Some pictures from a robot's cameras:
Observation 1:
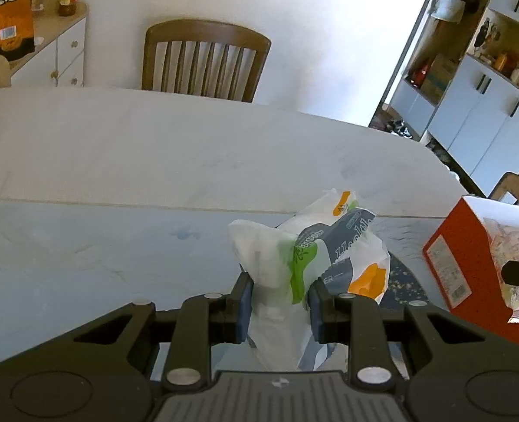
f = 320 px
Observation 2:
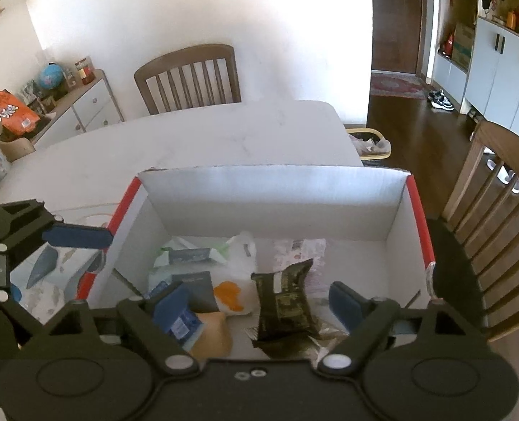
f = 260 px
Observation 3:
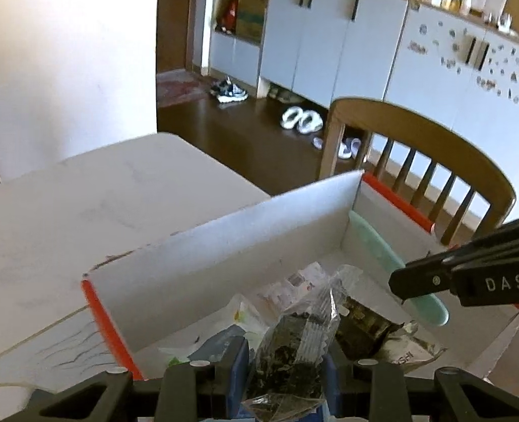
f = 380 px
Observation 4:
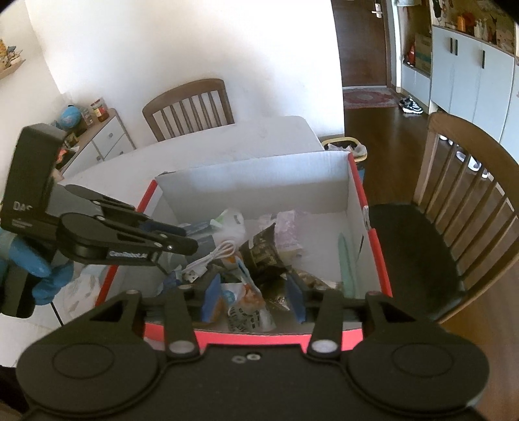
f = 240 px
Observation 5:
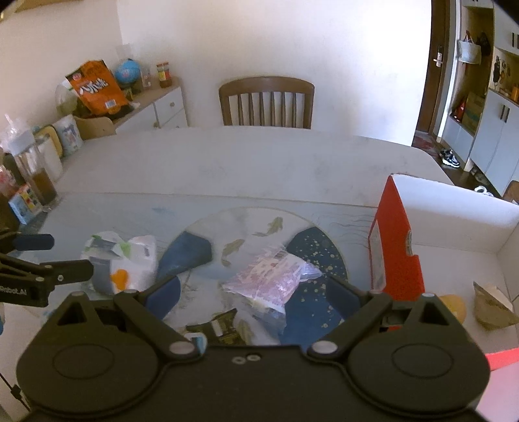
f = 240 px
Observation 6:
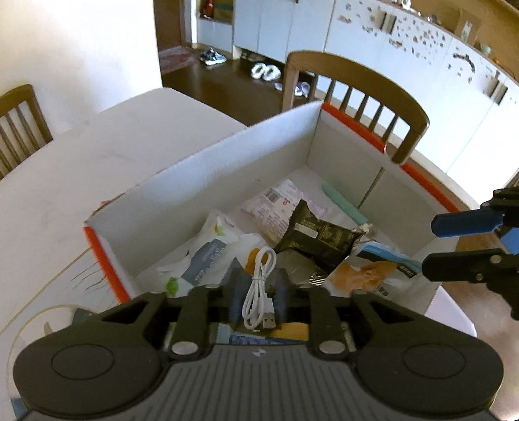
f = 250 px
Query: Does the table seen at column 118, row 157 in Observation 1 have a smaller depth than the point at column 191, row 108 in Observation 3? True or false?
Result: True
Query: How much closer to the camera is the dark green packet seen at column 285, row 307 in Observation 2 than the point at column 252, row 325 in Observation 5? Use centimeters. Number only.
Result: 5.6
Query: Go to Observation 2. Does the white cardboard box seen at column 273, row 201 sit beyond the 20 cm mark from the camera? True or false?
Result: True
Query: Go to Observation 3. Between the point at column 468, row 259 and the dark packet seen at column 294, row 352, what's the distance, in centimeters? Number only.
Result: 9.6
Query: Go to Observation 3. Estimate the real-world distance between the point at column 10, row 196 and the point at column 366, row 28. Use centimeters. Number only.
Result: 190.2
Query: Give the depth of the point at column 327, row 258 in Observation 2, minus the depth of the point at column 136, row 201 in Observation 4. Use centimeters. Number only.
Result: -21.3
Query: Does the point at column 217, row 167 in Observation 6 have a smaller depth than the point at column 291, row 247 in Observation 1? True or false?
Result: False
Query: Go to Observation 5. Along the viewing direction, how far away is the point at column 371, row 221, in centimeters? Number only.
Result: 34.3
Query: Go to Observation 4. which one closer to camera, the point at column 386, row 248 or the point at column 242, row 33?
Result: point at column 386, row 248
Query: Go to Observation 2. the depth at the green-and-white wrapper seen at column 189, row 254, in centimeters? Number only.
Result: 24.7
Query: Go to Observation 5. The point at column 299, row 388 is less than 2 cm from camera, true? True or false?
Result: False
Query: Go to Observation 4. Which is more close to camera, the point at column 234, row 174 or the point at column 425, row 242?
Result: point at column 234, row 174
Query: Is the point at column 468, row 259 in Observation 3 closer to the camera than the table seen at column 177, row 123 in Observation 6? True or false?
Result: True
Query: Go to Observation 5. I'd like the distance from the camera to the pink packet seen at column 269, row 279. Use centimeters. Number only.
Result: 23.0
